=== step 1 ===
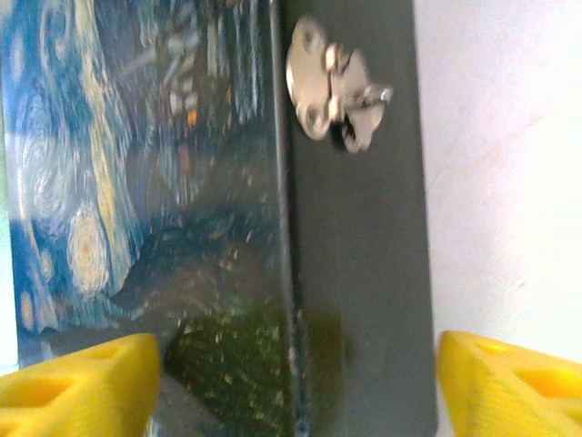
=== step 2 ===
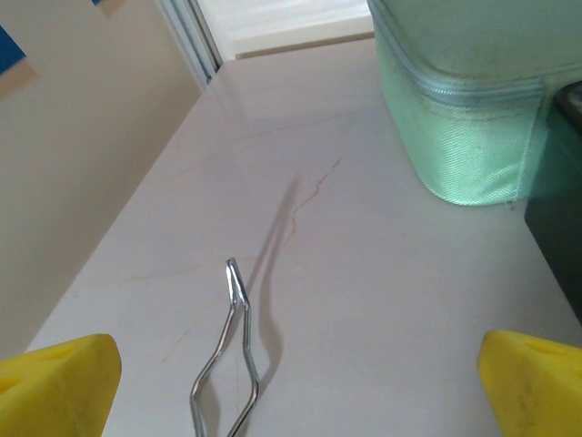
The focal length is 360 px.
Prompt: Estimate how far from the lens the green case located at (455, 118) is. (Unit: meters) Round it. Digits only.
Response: 0.19

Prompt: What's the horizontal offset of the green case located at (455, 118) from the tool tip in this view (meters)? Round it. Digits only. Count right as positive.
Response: 0.09

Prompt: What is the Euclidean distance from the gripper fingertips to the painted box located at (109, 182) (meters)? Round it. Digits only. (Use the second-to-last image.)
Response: 0.07

